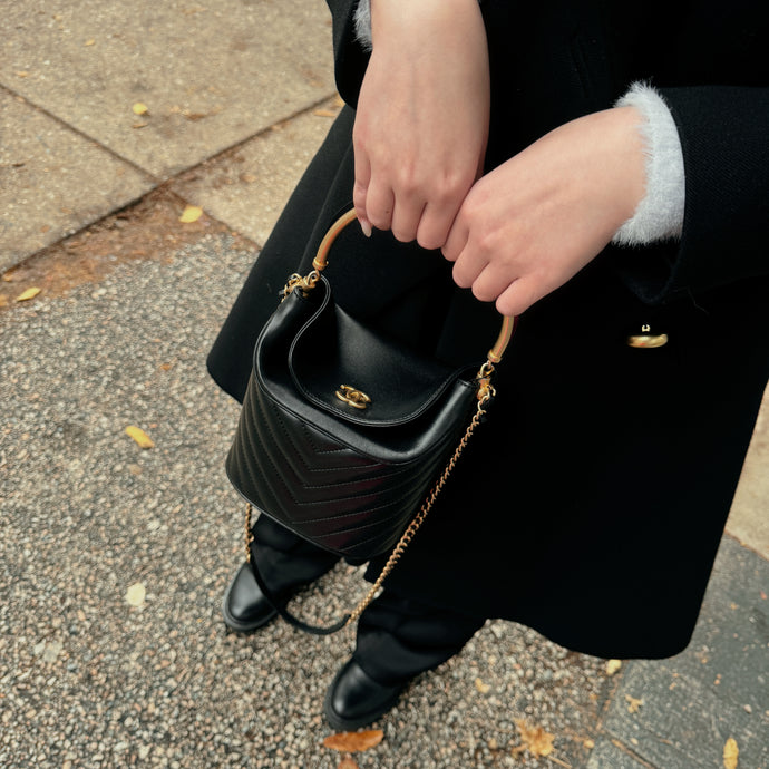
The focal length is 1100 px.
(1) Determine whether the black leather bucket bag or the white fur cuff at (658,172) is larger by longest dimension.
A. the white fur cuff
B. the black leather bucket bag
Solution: B. the black leather bucket bag
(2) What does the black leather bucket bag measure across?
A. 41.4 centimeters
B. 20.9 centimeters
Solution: B. 20.9 centimeters
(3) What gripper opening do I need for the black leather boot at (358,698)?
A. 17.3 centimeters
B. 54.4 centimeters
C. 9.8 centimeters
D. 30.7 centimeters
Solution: C. 9.8 centimeters
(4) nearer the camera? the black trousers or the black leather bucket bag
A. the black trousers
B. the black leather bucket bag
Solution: B. the black leather bucket bag
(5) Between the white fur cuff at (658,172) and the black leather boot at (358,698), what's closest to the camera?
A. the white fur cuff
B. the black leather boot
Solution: A. the white fur cuff
